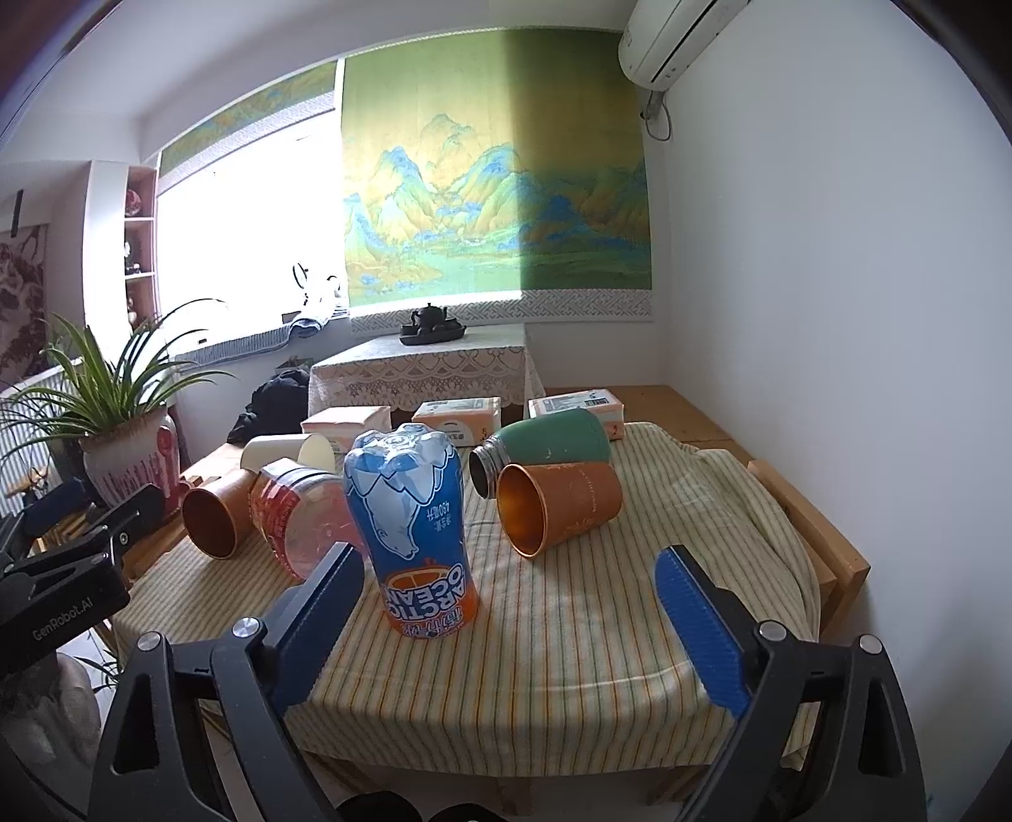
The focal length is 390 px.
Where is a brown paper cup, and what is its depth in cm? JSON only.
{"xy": [546, 503], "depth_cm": 26.8}
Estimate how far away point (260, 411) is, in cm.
137.0
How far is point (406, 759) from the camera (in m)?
0.17
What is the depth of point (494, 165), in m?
1.44
